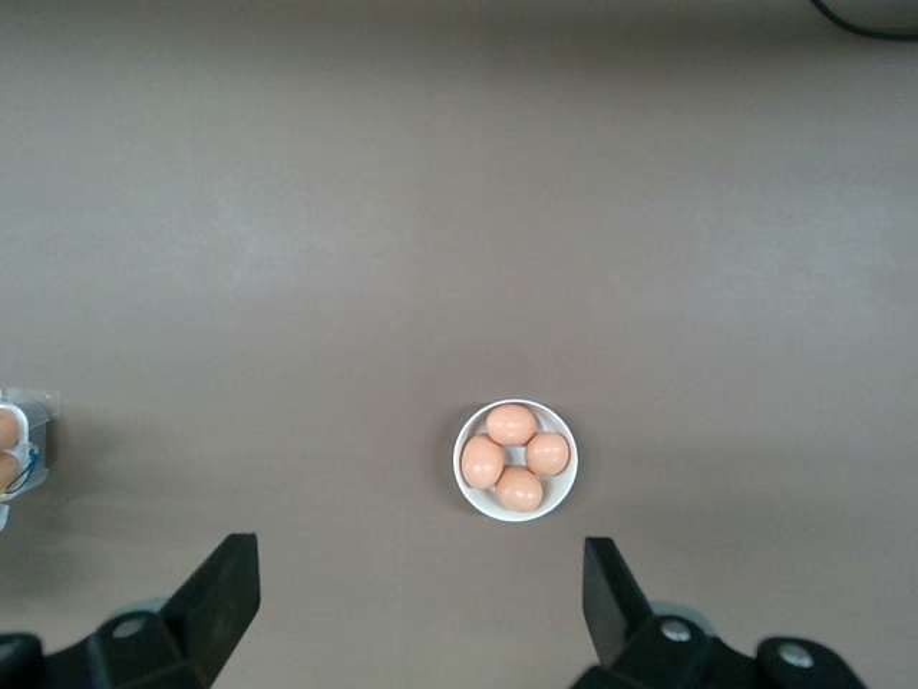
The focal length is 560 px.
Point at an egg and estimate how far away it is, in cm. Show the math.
Pixel: (518, 487)
Edge pixels: (497, 489), (541, 489)
Apparent size = 541 - 497 = 44 px
True size ≈ 4.2 cm
Distance from the camera = focal length * true size / apparent size = 560 * 4.2 / 44 = 53.5 cm
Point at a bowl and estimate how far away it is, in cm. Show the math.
Pixel: (555, 487)
Edge pixels: (453, 460), (577, 460)
Apparent size = 577 - 453 = 124 px
True size ≈ 11.9 cm
Distance from the camera = focal length * true size / apparent size = 560 * 11.9 / 124 = 53.7 cm
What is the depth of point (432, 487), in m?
0.580
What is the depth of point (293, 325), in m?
0.577
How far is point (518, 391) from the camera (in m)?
0.572
